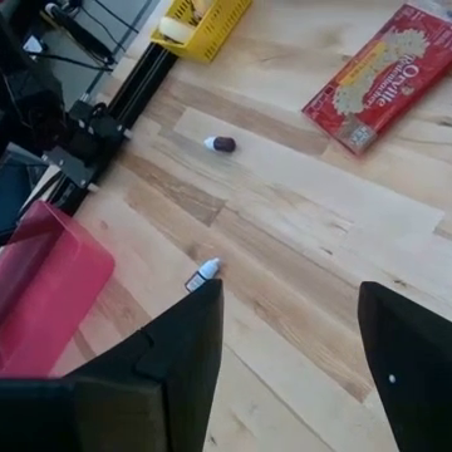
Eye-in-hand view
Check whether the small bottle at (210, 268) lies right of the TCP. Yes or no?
no
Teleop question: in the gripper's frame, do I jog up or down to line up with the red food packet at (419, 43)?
up
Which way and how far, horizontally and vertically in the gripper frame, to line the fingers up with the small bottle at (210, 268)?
6.2 cm left, 14.8 cm down
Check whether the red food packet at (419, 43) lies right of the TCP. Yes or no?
yes
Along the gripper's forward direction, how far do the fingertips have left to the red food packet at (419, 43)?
roughly 36.5 cm
